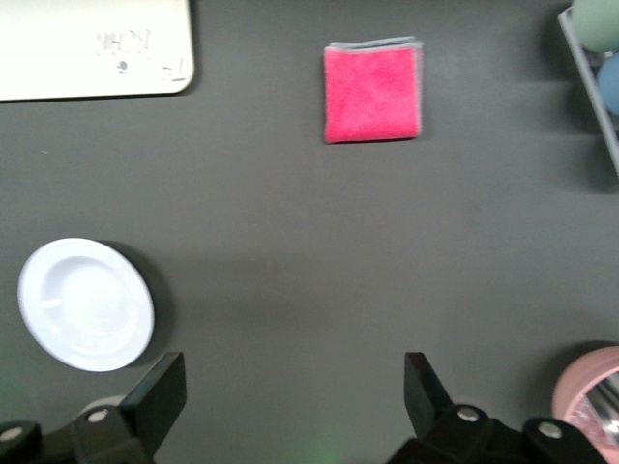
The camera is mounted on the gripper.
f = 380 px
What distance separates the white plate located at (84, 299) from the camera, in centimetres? 60.2 centimetres
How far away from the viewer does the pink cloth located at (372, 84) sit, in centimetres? 47.1 centimetres
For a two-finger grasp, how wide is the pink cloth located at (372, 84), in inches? 4.6 inches
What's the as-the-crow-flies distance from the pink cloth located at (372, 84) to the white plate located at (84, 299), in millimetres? 550 millimetres
